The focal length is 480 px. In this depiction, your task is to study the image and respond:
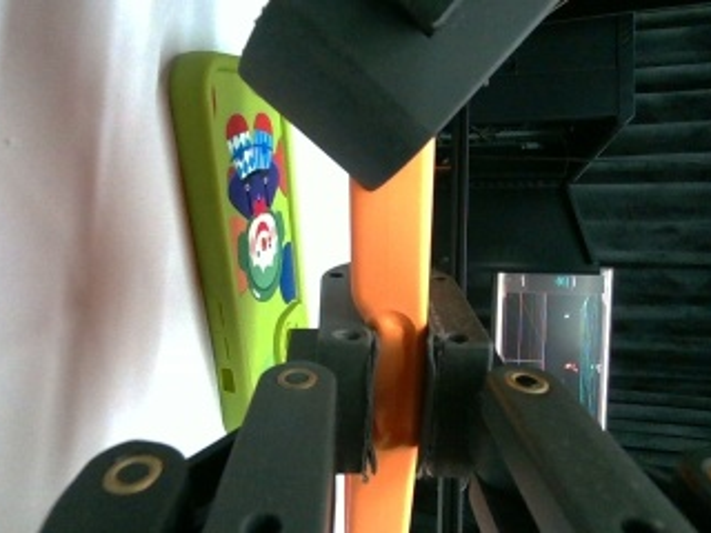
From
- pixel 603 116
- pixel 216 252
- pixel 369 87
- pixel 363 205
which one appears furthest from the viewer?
pixel 603 116

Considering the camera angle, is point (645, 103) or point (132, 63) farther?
point (645, 103)

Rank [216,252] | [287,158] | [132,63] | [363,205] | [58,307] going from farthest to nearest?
[287,158], [216,252], [132,63], [58,307], [363,205]

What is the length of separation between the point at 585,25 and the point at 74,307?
139.8 centimetres

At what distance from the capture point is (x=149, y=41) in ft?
0.47

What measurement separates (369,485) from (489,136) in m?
1.71

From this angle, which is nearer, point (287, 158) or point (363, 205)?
point (363, 205)

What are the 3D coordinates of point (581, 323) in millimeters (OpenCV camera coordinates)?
(647, 164, 1415)

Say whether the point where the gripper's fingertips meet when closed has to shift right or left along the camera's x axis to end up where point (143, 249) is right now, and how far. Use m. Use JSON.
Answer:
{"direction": "left", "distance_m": 0.067}

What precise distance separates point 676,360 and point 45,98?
79.10 inches

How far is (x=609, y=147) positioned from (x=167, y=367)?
6.278 ft

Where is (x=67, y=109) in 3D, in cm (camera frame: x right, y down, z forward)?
(-6.9, -3.8, 11.2)

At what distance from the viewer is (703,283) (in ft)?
5.51

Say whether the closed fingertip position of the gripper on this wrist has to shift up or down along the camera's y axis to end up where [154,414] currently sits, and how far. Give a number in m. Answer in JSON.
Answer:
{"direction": "down", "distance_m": 0.040}

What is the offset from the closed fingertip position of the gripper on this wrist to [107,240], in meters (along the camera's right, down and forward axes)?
(-0.071, -0.013, 0.014)

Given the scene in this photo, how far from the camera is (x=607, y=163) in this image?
5.722 feet

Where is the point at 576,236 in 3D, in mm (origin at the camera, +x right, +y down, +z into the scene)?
(657, -89, 1466)

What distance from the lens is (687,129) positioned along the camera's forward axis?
5.609 feet

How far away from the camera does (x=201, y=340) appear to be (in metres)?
0.17

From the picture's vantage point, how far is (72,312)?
0.12 metres

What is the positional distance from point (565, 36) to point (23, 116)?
1.38 m

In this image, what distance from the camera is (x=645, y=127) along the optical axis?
1732mm

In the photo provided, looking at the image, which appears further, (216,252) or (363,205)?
(216,252)

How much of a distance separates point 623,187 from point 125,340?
6.265 ft

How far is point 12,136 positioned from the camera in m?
0.10

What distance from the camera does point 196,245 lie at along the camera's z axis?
167 mm

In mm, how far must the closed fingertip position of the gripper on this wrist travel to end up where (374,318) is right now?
35
